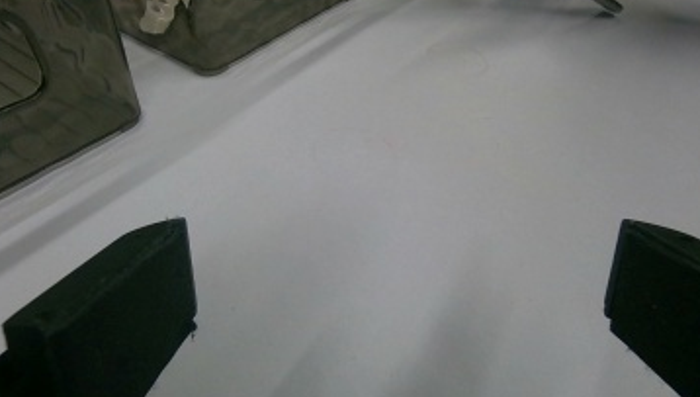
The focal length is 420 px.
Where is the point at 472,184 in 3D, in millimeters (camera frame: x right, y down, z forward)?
(57, -6, 197)

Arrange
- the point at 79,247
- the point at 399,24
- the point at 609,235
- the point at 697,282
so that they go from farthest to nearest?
the point at 399,24, the point at 609,235, the point at 79,247, the point at 697,282

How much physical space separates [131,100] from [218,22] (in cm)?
5.9

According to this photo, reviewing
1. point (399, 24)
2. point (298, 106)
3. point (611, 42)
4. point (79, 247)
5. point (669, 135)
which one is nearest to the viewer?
point (79, 247)

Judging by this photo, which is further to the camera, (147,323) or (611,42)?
(611,42)

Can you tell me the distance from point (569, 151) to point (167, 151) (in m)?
0.201

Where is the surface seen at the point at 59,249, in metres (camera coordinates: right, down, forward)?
(-0.103, 0.018, 0.152)

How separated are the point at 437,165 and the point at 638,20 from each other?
11.44 inches

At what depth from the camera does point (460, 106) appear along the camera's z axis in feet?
0.782

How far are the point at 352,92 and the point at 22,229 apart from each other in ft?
0.527

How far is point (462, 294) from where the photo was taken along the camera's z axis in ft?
0.515

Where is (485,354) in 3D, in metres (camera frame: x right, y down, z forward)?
(0.046, 0.053, 0.142)

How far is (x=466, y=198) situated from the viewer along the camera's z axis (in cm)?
19.0

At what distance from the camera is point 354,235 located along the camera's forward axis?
17.0 cm

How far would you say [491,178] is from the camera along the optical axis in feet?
0.659

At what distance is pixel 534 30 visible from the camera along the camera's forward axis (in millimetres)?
318

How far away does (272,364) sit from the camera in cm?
13.3

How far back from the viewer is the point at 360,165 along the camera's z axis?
7.78 inches

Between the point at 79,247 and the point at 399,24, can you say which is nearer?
the point at 79,247

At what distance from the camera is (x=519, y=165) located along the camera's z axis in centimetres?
21.1

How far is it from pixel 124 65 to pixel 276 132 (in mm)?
69

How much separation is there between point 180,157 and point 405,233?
10.4 centimetres
